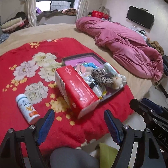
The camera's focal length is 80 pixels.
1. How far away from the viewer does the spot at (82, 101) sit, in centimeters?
About 22.1 cm.
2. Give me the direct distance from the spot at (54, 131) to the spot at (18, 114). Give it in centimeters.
About 15.5 cm.
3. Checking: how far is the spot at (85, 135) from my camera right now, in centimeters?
About 23.5 cm.
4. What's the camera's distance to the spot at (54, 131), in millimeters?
About 211 mm.
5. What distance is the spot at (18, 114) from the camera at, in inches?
About 8.4 in.
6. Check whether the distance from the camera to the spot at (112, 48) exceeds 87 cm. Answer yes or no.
No.
